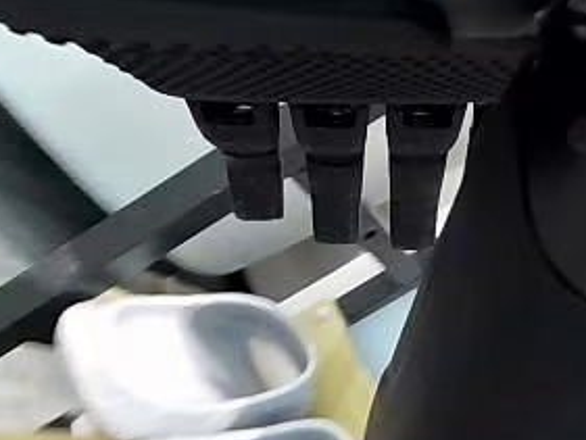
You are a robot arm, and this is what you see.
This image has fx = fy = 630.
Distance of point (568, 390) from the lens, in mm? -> Maybe 63 millimeters.
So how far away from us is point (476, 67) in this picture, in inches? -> I'd estimate 2.7 inches.
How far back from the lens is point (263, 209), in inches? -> 6.8 inches.
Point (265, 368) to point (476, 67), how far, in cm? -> I'd say 37.5 centimeters.
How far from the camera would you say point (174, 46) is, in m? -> 0.076 meters.
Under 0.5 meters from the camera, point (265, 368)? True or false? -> True.
